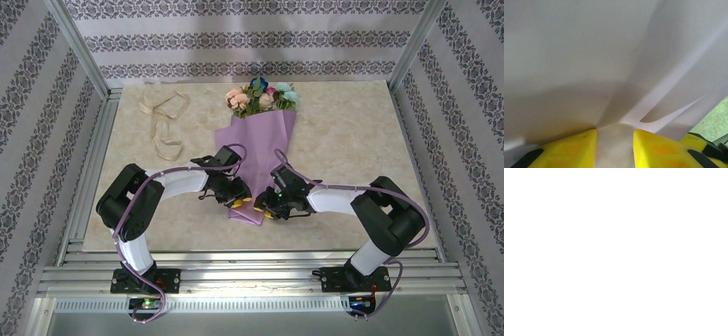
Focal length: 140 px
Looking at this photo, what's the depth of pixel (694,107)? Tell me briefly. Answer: About 112 mm.
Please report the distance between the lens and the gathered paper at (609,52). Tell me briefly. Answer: Estimated at 69 mm.
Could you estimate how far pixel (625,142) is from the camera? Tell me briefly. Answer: 105 mm, roughly.
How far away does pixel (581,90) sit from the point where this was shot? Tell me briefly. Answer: The depth is 70 mm.
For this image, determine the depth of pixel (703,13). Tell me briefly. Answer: Somewhere near 79 mm.
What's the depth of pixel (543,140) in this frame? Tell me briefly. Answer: 73 mm.
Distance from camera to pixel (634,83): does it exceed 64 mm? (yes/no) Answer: yes
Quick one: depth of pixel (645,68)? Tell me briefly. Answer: It's 85 mm away.
